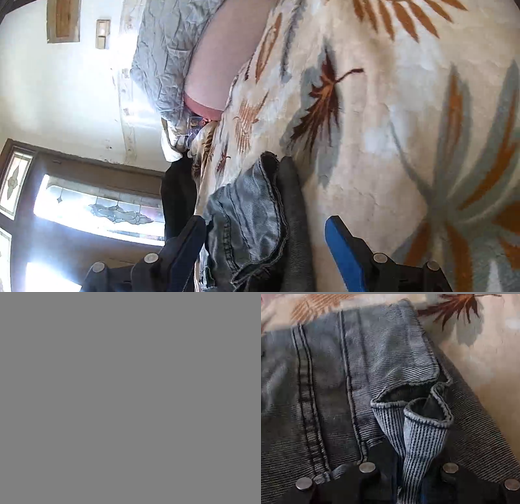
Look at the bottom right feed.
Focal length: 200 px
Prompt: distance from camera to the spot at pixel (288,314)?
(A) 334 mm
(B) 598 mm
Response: (A)

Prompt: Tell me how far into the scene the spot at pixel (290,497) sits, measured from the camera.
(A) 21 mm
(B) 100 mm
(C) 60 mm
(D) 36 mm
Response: (C)

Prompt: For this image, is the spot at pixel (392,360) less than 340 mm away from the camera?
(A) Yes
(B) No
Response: (A)

